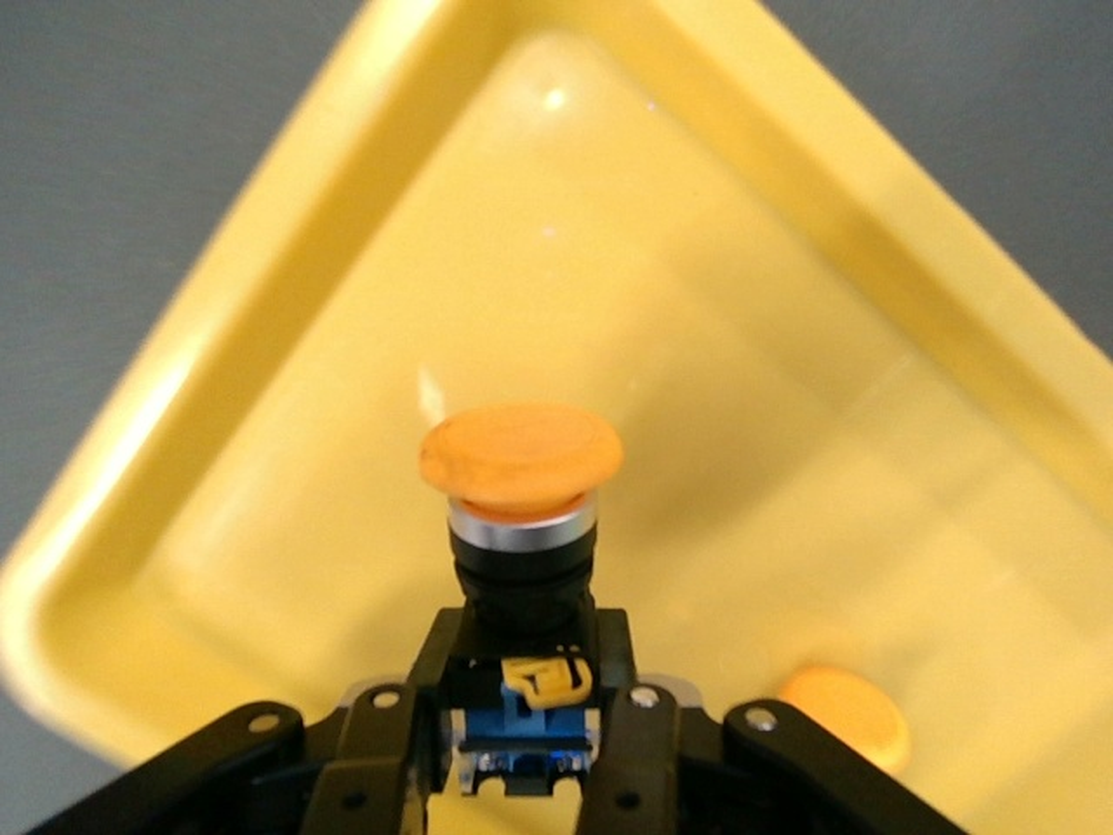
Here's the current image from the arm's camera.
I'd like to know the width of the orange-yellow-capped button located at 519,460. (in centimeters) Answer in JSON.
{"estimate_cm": 3.7}
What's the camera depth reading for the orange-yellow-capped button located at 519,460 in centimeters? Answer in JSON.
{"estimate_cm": 12.1}
